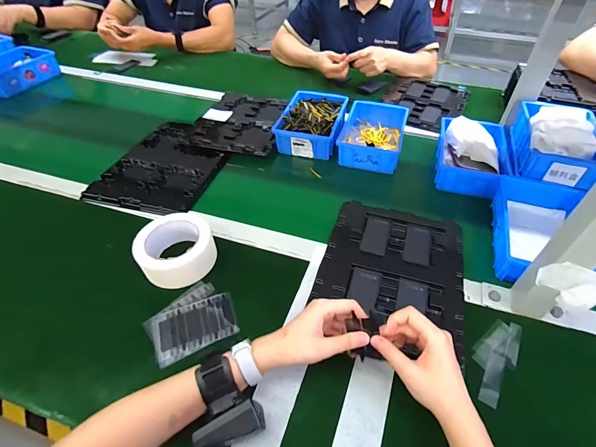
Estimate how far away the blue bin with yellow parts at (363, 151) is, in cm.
76.8
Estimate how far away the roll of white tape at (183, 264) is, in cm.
52.1
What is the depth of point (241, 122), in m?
0.814
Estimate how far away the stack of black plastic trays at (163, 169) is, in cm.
70.1
